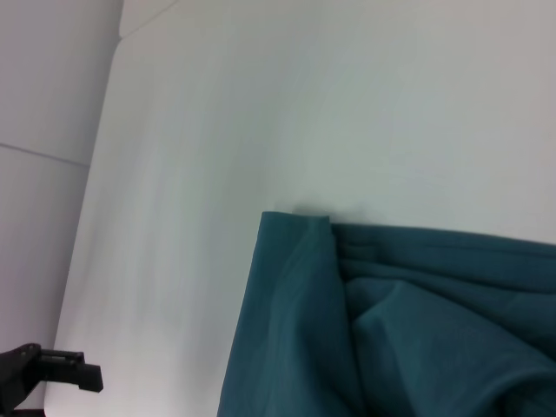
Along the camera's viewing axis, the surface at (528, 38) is 11 in out.
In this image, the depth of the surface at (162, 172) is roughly 25 in.
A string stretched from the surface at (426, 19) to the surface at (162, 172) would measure 15 in.
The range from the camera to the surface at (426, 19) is 13 in.
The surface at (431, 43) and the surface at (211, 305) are 11 in apart.
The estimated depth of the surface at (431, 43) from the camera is 13 in.
